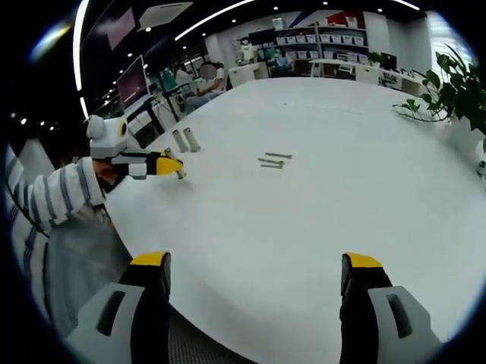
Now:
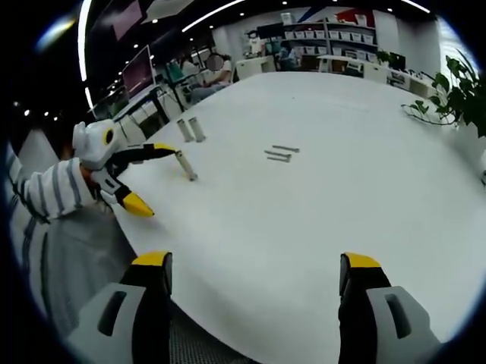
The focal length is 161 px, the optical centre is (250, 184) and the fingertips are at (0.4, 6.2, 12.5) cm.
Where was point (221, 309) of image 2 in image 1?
[221, 311]
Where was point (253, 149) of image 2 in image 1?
[247, 157]
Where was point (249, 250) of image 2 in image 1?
[246, 255]
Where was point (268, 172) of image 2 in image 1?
[262, 179]
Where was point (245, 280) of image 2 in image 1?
[242, 284]
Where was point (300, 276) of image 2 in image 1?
[297, 279]
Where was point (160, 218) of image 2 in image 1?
[158, 226]
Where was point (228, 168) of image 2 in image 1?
[223, 177]
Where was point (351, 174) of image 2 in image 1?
[345, 177]
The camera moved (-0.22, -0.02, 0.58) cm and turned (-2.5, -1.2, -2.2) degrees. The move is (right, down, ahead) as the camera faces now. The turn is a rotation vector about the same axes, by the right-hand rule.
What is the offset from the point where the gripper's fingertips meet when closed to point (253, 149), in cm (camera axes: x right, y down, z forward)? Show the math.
Same point in image 1: (247, 157)
Lens distortion: small
With the camera's turn undone = (247, 157) rotated by (2.5, 1.2, 2.2) degrees = (252, 150)
Disparity in x = 252 − 253 = -1 px, too small to triangulate
Depth by eye ≈ 30.9 cm
Right of the camera ≈ 0.4 cm
Down from the camera ≈ -6.8 cm
Offset = (right, down, depth) − fingertips = (0.4, -6.8, 30.9) − (0.4, 6.2, 12.5) = (0.0, -13.0, 18.4) cm
Between the fingers? no
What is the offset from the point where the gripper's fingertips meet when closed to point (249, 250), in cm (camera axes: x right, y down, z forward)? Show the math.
Same point in image 1: (246, 255)
Lens distortion: small
With the camera's turn undone = (246, 255) rotated by (2.5, 1.2, 2.2) degrees = (247, 247)
Disparity in y = 247 − 250 = -3 px, too small to triangulate
Depth by eye ≈ 17.8 cm
Right of the camera ≈ -0.2 cm
Down from the camera ≈ 7.8 cm
Offset = (right, down, depth) − fingertips = (-0.2, 7.8, 17.8) − (0.4, 6.2, 12.5) = (-0.6, 1.6, 5.3) cm
Between the fingers? no
